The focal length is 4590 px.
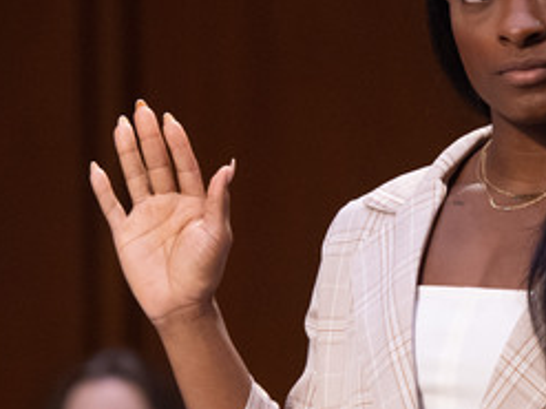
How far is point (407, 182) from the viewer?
4167 millimetres

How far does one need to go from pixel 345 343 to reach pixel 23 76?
896 centimetres

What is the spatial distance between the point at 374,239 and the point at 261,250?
8.15 metres

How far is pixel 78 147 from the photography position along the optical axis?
12721mm

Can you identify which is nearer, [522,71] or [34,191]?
[522,71]

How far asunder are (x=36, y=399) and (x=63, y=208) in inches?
21.0

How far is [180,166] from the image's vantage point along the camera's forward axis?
4047mm

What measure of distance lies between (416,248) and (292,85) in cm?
828

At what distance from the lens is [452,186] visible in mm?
4131

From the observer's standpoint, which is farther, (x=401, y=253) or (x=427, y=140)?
(x=427, y=140)

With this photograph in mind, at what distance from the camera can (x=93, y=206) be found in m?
12.7

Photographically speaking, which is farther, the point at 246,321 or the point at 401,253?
the point at 246,321

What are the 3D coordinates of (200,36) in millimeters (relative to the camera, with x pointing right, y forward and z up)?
(-198, 12460, 456)

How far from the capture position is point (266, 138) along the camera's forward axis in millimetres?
12226

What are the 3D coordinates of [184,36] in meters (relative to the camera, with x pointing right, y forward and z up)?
(-0.24, 12.50, 0.46)

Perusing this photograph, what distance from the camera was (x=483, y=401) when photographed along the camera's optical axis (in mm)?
3722

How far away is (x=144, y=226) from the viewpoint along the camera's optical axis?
4000 millimetres

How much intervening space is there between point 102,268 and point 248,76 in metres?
0.73

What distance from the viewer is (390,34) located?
1194 cm

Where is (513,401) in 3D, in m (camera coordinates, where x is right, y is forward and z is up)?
(0.19, 3.67, -0.16)

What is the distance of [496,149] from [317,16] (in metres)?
8.15
